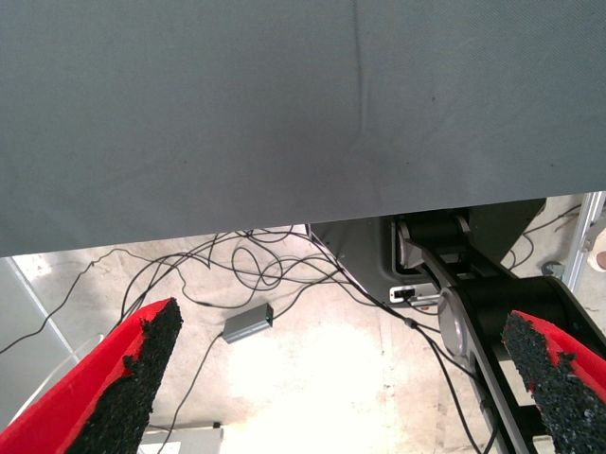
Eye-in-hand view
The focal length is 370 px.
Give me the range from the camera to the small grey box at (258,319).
Depth: 56.7 inches.
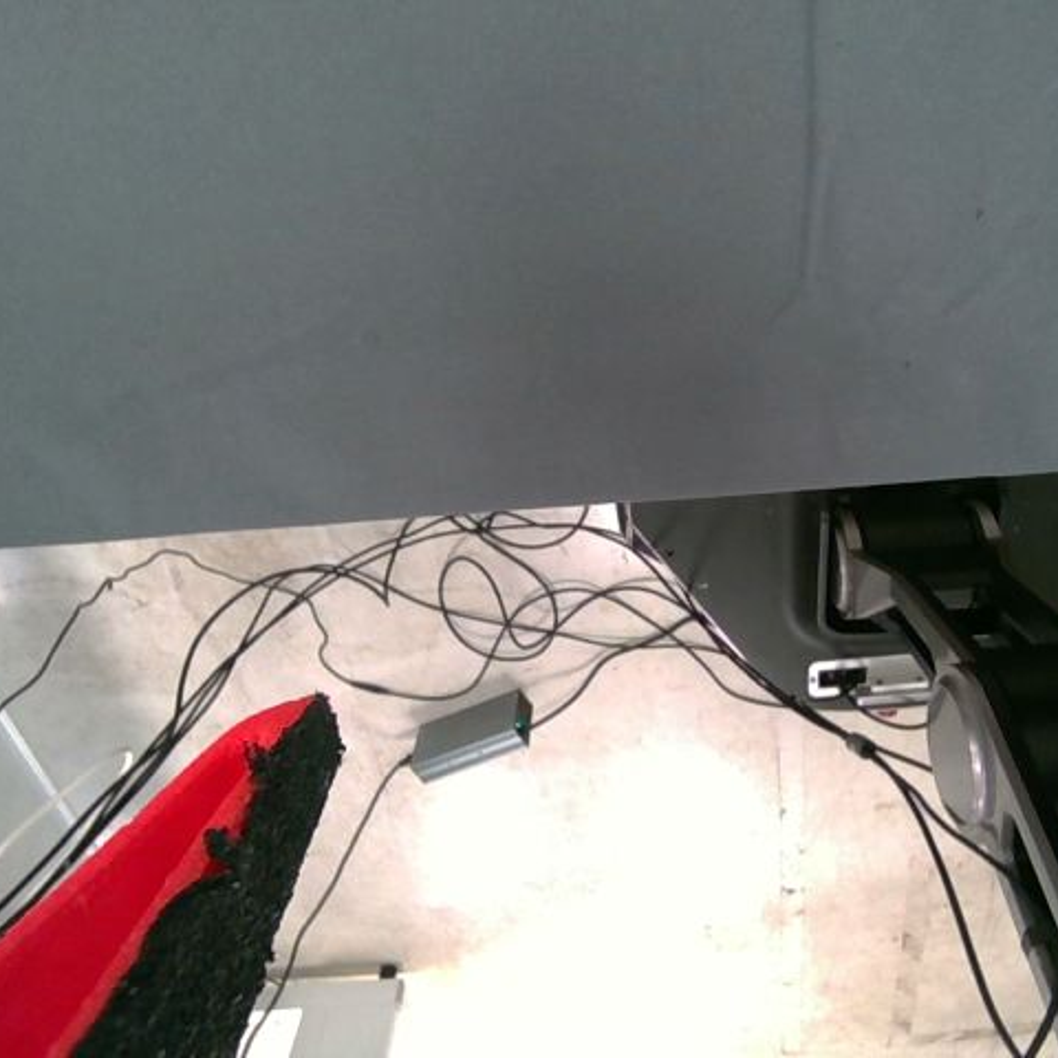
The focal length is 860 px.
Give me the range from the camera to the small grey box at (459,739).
Depth: 57.0 inches.
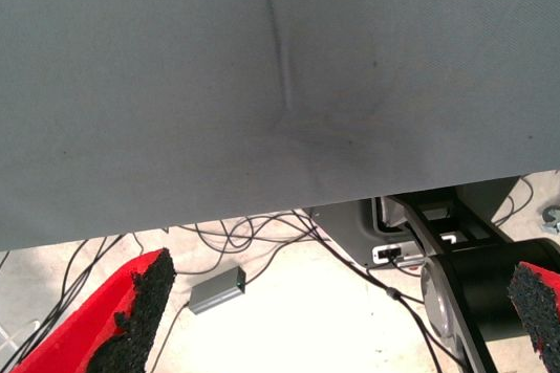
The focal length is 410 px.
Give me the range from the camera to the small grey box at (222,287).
Depth: 55.7 inches.
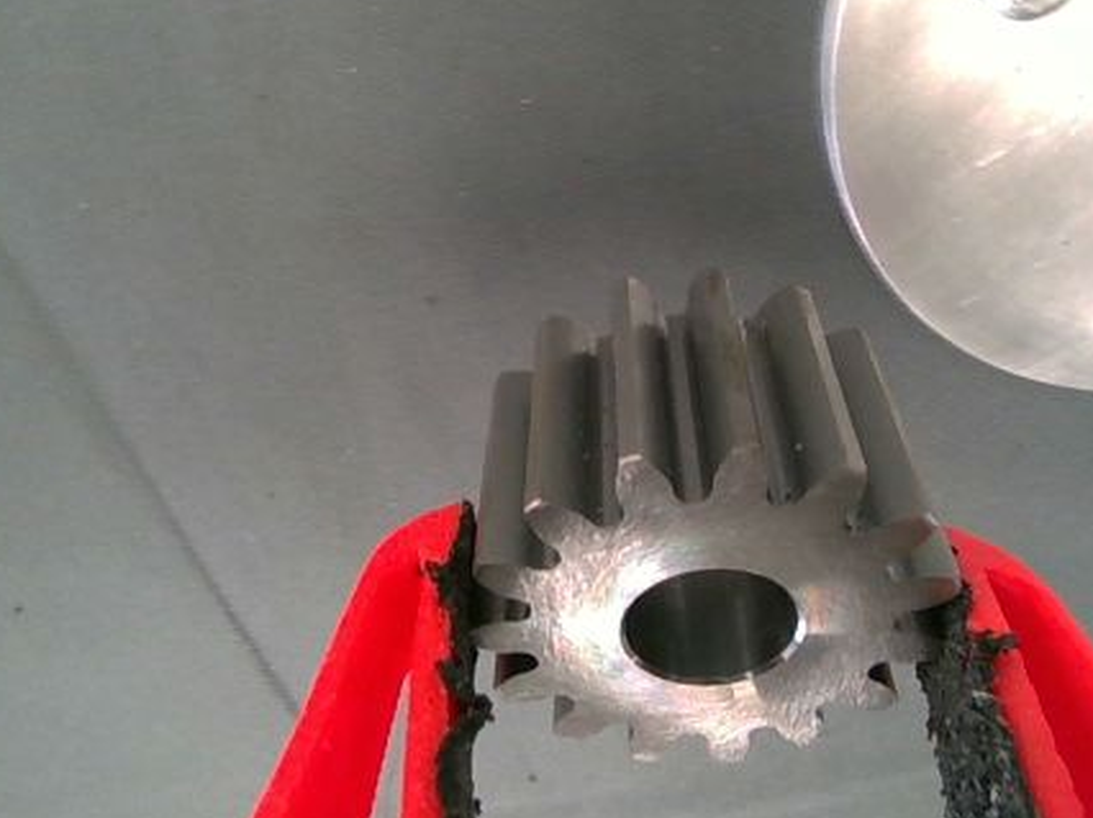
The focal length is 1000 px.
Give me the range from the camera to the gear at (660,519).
Depth: 3.2 inches.
